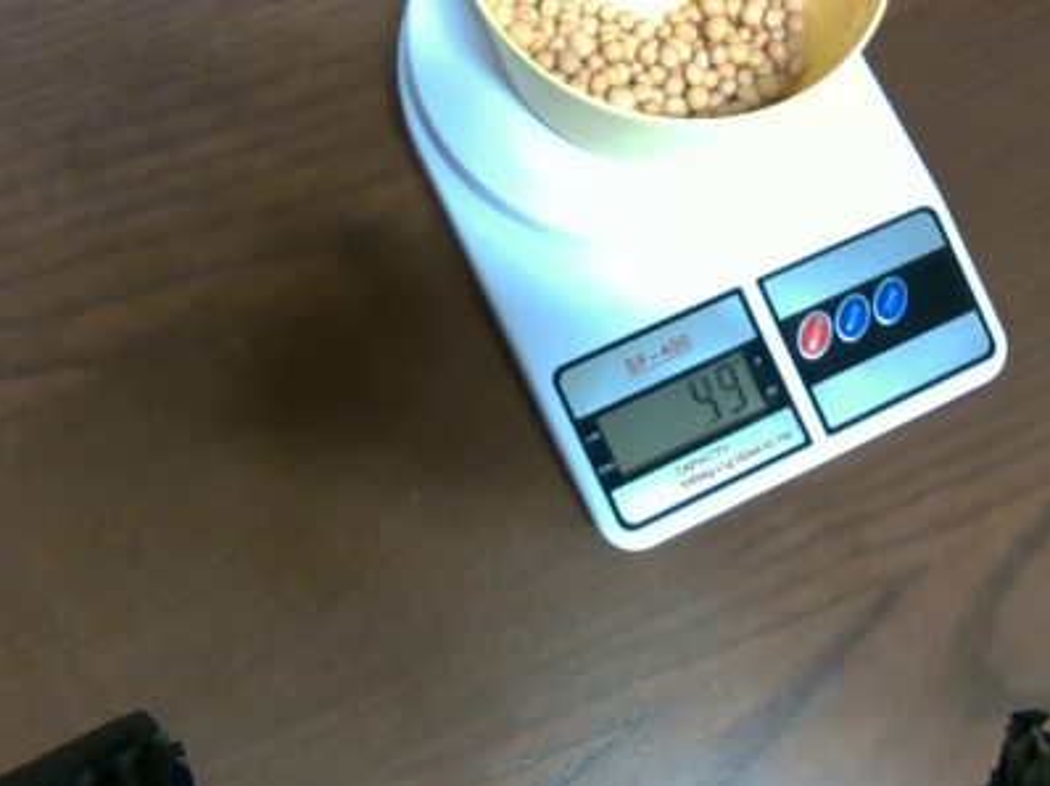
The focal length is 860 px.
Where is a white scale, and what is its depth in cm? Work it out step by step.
Pixel: (740, 302)
Edge pixels: (485, 295), (889, 105)
Span in pixels = sqrt((889 - 485)**2 + (295 - 105)**2) = 446 px
True span ~ 15.1 cm
Distance from the camera = focal length * true span / span in pixels = 860 * 15.1 / 446 = 29.1 cm
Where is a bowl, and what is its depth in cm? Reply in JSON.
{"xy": [610, 130], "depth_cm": 22.7}
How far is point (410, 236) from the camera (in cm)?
29.1
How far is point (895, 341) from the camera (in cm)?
28.0
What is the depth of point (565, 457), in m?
0.264
